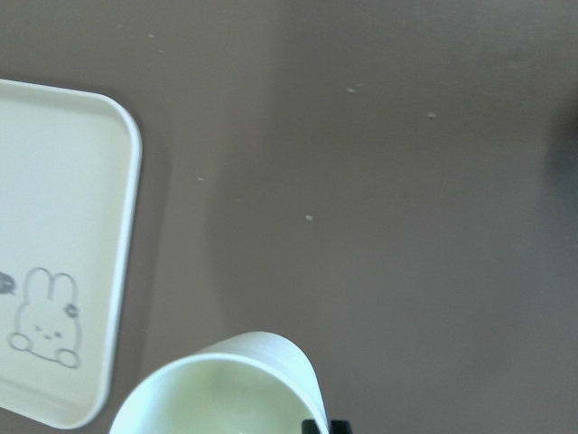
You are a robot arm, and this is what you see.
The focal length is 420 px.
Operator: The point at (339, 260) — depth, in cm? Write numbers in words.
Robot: Twenty-four centimetres.
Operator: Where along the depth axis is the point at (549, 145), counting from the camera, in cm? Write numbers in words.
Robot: Twenty-two centimetres.
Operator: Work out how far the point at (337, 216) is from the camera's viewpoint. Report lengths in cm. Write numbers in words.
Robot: Twenty-four centimetres.
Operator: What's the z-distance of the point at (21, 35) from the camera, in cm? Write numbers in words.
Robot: Twenty-nine centimetres.
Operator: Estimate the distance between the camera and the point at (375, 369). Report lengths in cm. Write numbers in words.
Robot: Twenty-four centimetres.
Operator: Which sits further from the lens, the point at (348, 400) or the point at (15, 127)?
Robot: The point at (15, 127).
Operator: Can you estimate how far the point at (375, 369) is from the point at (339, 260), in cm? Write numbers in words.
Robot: Six centimetres.
